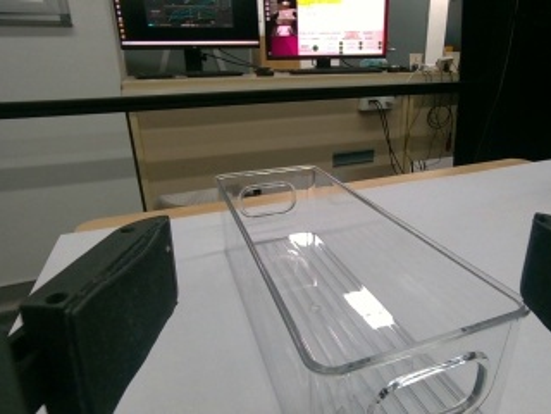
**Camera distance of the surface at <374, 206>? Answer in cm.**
25.7 cm

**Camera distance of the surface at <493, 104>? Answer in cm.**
140.6 cm

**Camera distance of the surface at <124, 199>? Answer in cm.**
143.0 cm

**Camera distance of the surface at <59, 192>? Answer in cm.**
135.5 cm

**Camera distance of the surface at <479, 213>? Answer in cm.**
42.3 cm

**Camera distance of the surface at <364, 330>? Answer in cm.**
24.5 cm

